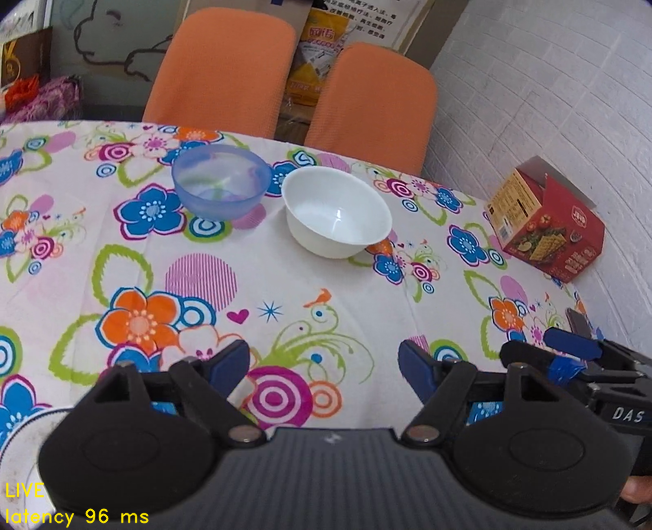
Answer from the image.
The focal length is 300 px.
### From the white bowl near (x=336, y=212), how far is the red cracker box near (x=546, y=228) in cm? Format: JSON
{"result_cm": 36.0}

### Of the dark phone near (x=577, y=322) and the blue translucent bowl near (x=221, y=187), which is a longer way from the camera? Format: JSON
{"result": "dark phone"}

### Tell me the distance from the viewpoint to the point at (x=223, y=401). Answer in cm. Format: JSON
{"result_cm": 7.2}

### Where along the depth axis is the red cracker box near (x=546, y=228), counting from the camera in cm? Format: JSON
{"result_cm": 41.9}

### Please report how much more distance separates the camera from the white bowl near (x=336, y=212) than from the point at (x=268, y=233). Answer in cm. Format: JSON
{"result_cm": 4.8}

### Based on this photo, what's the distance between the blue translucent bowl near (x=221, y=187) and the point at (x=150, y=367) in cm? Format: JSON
{"result_cm": 21.1}

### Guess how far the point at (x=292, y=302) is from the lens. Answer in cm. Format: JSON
{"result_cm": 26.1}

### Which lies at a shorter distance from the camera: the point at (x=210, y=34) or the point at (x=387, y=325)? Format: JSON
{"result": "point at (x=387, y=325)"}

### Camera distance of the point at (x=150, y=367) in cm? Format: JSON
{"result_cm": 17.8}

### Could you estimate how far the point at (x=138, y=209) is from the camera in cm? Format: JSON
{"result_cm": 25.3}

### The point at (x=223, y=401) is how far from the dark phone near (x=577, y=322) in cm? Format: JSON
{"result_cm": 59.1}

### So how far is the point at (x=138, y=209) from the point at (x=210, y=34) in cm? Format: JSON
{"result_cm": 63.8}

